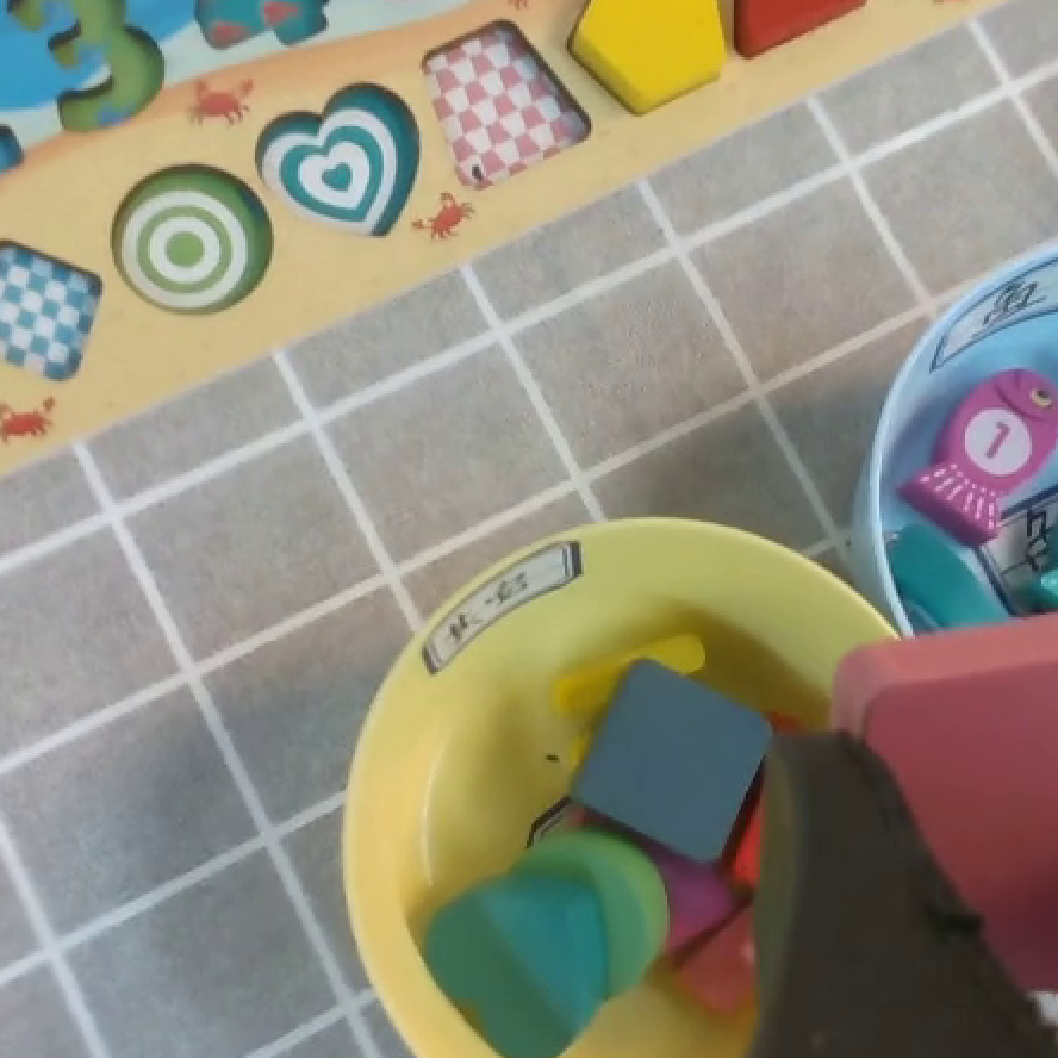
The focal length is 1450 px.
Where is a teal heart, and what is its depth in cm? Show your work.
Position in the image: (344, 163)
Edges: (267, 126), (416, 176)
Size in pixels = √((416 − 267)² + (176 − 126)²) = 157 px
Real size ≈ 3.5 cm
Depth = focal length × real size / size in pixels = 1450 × 3.5 / 157 = 32.3 cm
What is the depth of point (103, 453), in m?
0.31
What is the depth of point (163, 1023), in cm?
29.2
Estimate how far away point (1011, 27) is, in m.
0.36
